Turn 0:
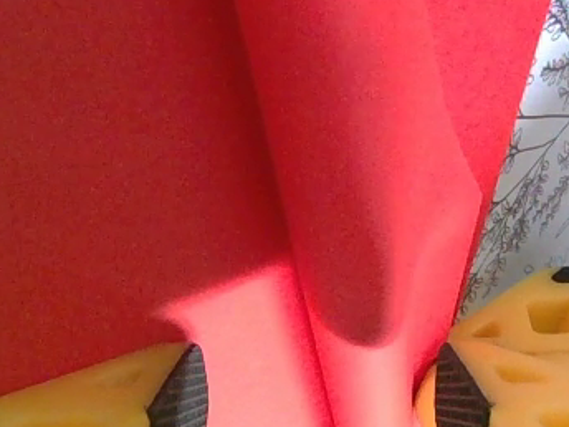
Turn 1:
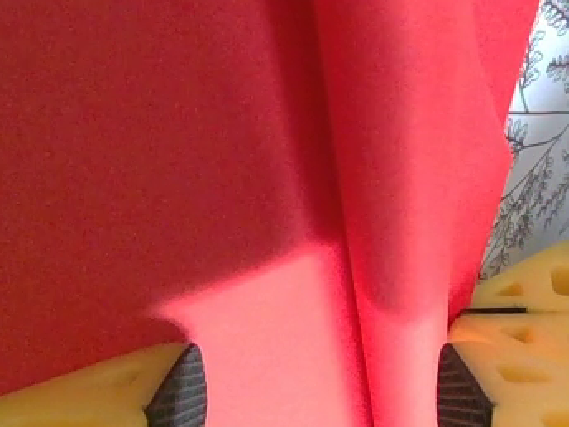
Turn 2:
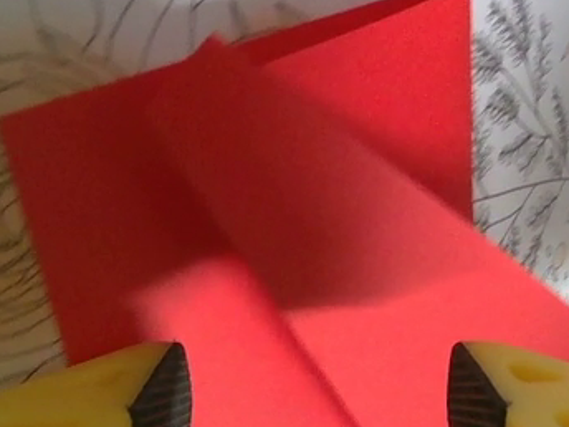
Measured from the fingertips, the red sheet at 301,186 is 3 centimeters away.
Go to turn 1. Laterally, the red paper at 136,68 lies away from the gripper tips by 2 centimeters to the left.
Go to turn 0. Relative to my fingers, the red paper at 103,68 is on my left.
